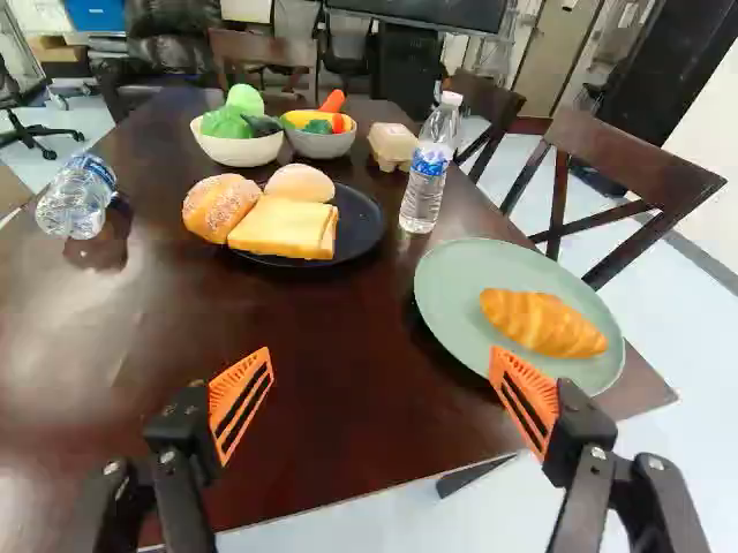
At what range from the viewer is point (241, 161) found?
512mm

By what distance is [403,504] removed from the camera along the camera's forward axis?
77.6cm

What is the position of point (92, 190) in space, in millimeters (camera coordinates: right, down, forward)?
(-377, -133, 350)

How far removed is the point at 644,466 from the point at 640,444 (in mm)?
1342

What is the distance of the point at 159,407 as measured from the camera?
0.742 ft

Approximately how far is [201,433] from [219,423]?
0.44 inches

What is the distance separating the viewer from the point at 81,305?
0.912 ft

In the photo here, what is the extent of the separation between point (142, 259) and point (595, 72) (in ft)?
20.64

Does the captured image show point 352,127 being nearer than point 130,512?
No

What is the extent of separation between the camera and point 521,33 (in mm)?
3632

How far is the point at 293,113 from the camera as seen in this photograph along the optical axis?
0.57m

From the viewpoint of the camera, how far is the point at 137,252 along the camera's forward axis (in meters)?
0.34

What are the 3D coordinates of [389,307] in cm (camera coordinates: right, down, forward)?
(1.1, 2.0, 33.6)

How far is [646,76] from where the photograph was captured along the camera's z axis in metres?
2.09

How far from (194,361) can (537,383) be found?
281mm

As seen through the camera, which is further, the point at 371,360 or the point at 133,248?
the point at 133,248

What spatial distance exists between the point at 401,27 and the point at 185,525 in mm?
3498

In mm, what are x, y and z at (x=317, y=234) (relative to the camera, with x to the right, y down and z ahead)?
(-81, -73, 355)

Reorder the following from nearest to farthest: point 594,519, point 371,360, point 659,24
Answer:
point 594,519
point 371,360
point 659,24

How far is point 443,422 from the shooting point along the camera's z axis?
247 millimetres

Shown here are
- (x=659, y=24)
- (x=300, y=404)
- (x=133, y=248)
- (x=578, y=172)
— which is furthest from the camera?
(x=578, y=172)

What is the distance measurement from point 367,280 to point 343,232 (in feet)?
0.37

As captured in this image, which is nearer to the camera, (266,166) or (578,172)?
(266,166)
